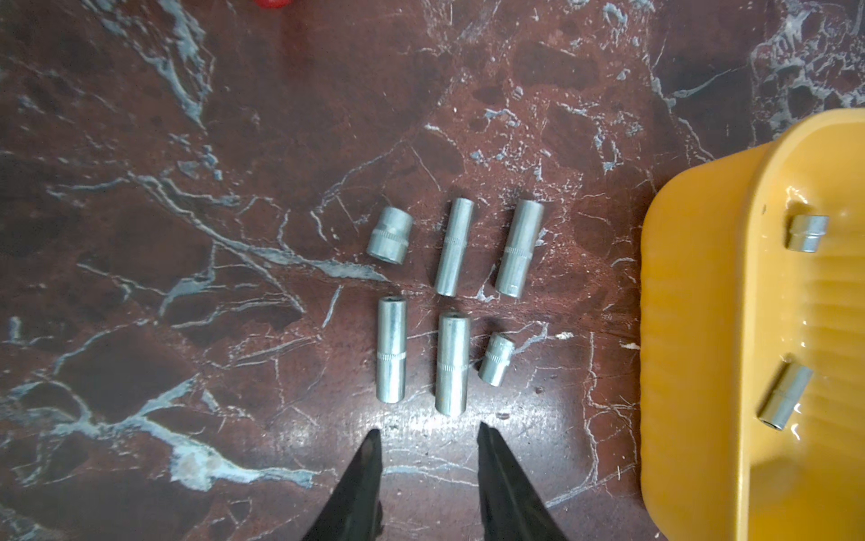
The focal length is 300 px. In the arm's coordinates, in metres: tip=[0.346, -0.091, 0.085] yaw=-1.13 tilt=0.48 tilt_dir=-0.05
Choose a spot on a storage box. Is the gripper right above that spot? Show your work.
Storage box: pixel (702, 328)
Going straight down, the gripper lands at: (404, 371)
Offset right in the picture: about 0.137 m
Offset up in the picture: about 0.021 m
Picture right, in the arm's axes = (cos(yaw), sin(yaw)) = (cos(-1.13), sin(-1.13)) = (0.427, -0.904)
Picture up, in the arm's axes = (-sin(yaw), cos(yaw)) = (0.904, 0.427)
Move = offset right * picture right + offset up * picture up = 0.137 * (0.427, -0.904) + 0.021 * (0.904, 0.427) = (0.077, -0.115) m
Target = tip + move = (0.346, -0.091) + (0.077, -0.115) = (0.423, -0.206) m
Distance to move = sqrt(0.077^2 + (-0.115)^2) = 0.138 m
Lined up (within 0.02 m)? 0.138 >= 0.02, so no
